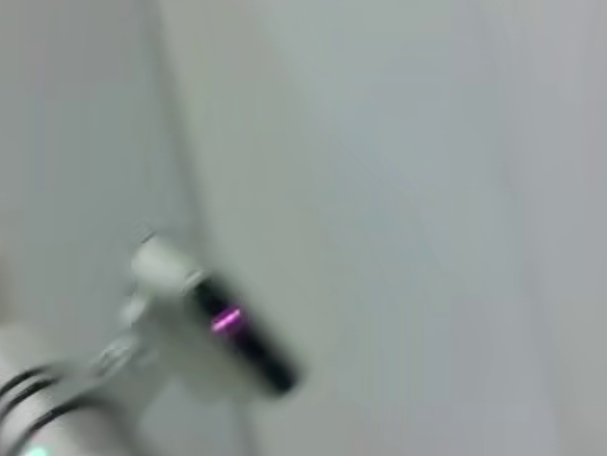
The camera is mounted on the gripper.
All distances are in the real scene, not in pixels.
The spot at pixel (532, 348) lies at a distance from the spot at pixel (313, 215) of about 35 cm.
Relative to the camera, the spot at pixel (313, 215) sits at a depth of 104 cm.
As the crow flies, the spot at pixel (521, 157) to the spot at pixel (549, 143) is 3 cm.
